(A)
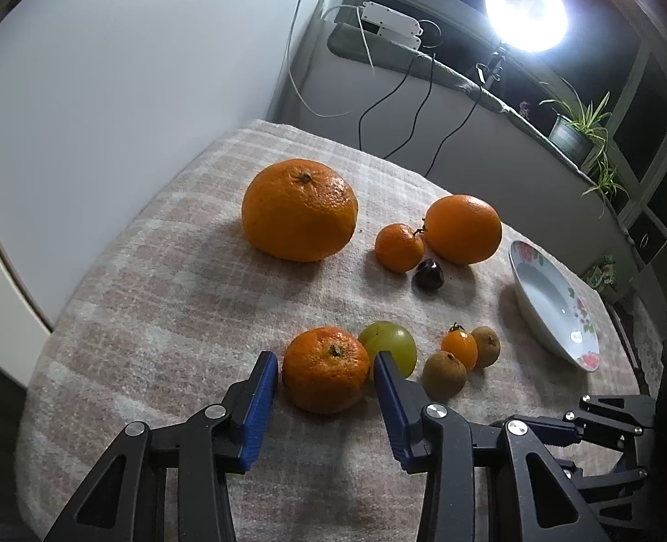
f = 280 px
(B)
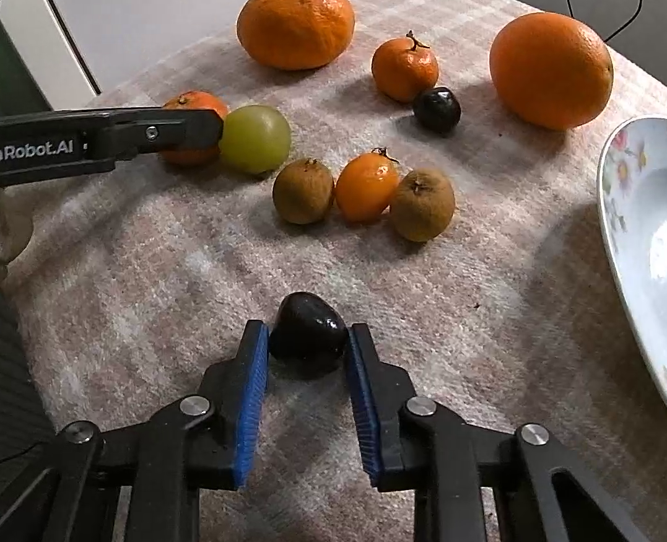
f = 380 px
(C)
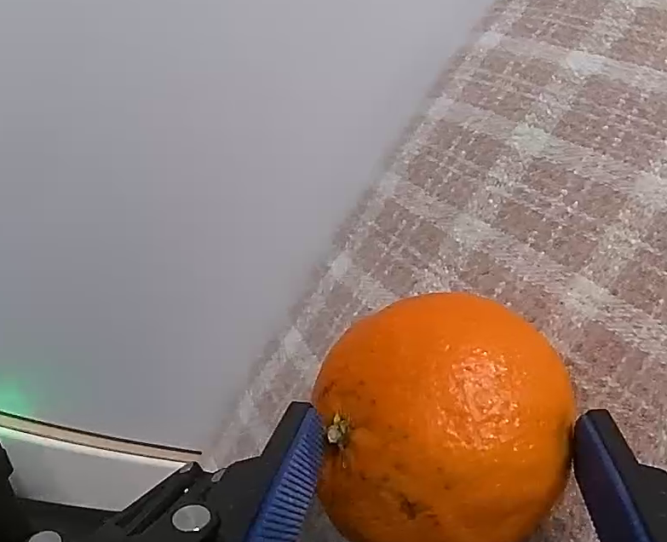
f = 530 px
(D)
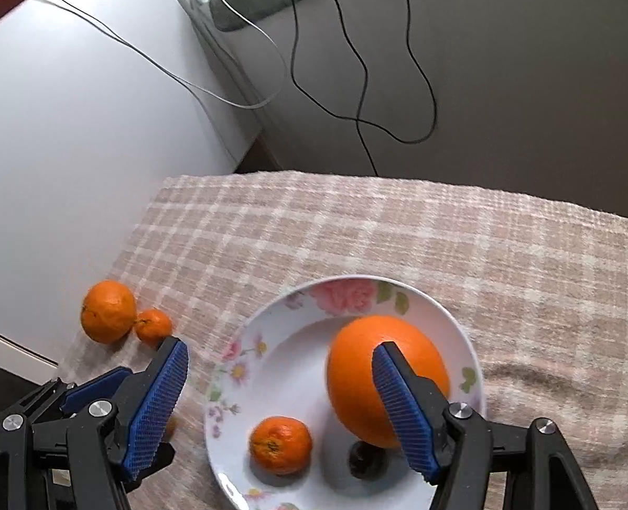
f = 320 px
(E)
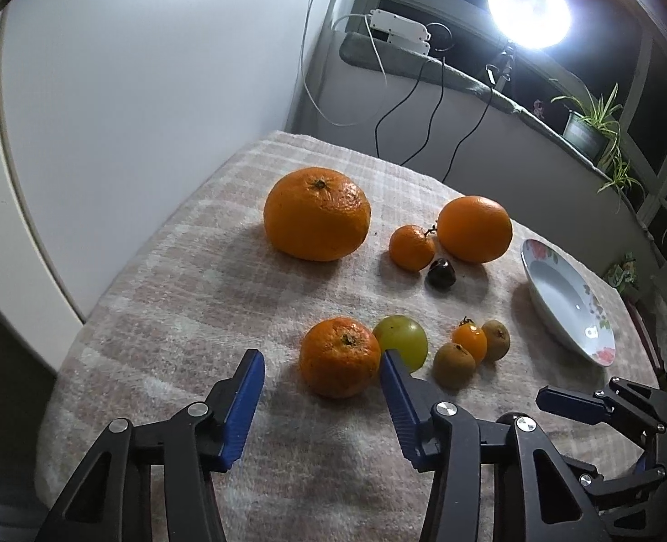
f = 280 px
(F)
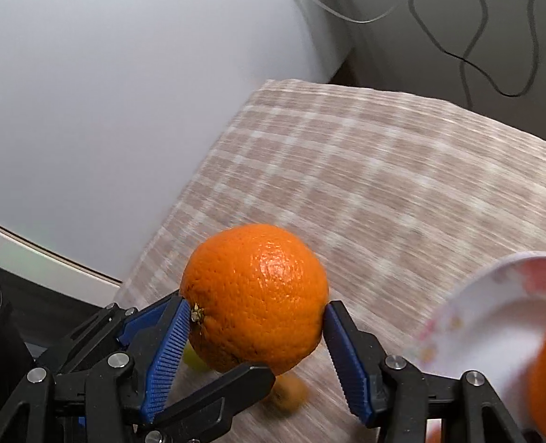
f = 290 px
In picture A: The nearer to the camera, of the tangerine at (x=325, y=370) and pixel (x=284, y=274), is the tangerine at (x=325, y=370).
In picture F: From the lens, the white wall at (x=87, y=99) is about twenty-four centimetres away.
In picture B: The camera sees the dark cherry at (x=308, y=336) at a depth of twelve centimetres.
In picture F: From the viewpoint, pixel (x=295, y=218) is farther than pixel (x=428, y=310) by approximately eight centimetres.
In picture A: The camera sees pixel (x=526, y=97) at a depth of ninety-four centimetres.
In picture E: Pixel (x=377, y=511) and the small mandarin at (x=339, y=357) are eight centimetres apart.
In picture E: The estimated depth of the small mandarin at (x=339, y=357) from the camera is twelve centimetres.
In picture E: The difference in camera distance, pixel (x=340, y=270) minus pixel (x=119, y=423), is fourteen centimetres.
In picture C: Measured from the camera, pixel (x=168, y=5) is seventeen centimetres away.
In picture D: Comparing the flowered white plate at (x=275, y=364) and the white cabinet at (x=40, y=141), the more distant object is the white cabinet.
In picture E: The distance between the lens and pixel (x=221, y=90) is twenty-two centimetres.
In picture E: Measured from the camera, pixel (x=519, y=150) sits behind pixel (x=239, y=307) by thirty-eight centimetres.
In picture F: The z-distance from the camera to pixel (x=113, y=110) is twenty-seven centimetres.
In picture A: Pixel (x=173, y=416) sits nine centimetres from the camera.
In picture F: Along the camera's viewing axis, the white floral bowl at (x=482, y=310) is thirteen centimetres out.
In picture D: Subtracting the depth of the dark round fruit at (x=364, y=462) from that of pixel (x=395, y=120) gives thirty-six centimetres.
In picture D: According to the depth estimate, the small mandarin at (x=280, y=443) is sixteen centimetres from the camera.
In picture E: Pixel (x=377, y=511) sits nine centimetres from the camera.
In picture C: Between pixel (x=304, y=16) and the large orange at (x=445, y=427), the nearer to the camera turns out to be the large orange at (x=445, y=427).
